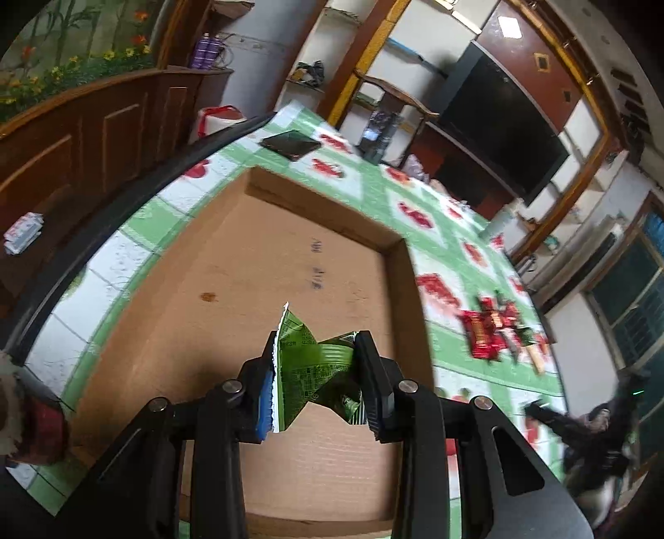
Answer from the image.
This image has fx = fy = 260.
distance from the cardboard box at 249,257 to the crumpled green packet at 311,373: 14.8 centimetres
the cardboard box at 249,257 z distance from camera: 22.0 centimetres
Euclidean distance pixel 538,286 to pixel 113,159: 370.5 centimetres
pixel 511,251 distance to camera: 202.6 centimetres
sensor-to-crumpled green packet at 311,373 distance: 9.4 centimetres
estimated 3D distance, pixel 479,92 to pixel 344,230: 159.4 centimetres
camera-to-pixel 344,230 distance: 30.2 centimetres
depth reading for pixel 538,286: 211.8 centimetres
